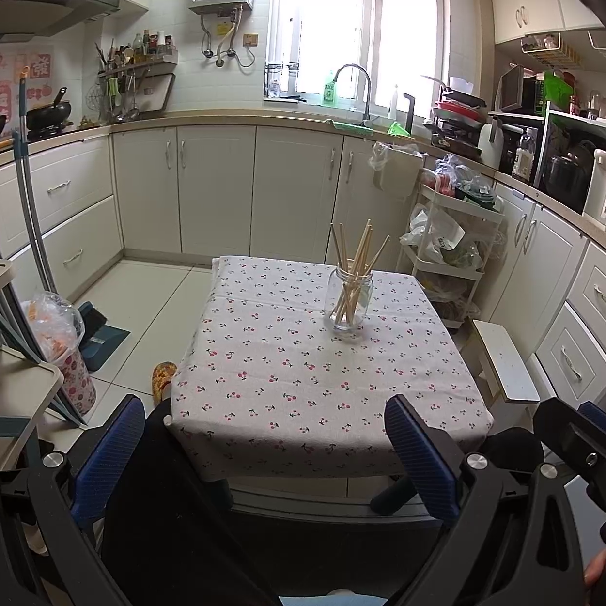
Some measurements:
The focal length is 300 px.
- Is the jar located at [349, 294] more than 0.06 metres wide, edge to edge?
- Yes
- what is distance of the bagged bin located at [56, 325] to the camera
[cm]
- Its depth is about 66.4 centimetres.
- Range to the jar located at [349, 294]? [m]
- Roughly 0.519 metres.
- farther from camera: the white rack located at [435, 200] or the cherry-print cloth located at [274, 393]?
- The white rack, I'd say.
